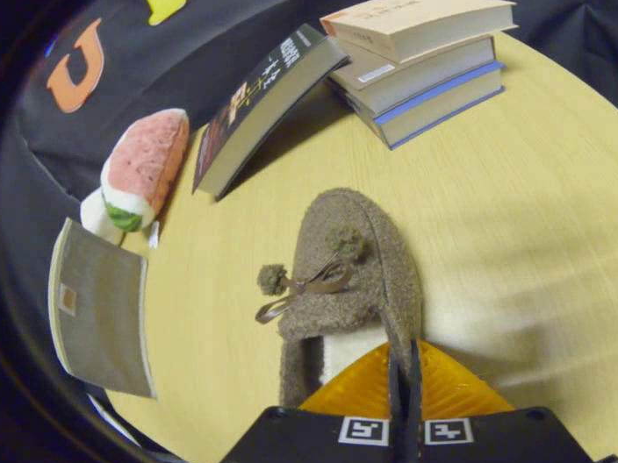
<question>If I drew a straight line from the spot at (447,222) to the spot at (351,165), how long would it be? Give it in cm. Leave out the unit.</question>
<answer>13.4</answer>
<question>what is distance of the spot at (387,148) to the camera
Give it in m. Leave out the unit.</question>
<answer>0.279</answer>
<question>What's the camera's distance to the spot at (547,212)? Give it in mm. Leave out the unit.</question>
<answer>155</answer>
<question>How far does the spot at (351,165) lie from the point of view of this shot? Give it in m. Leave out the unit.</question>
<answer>0.293</answer>
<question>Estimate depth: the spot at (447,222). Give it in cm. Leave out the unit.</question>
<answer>20.0</answer>
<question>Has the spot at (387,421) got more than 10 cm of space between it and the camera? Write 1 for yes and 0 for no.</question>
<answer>0</answer>
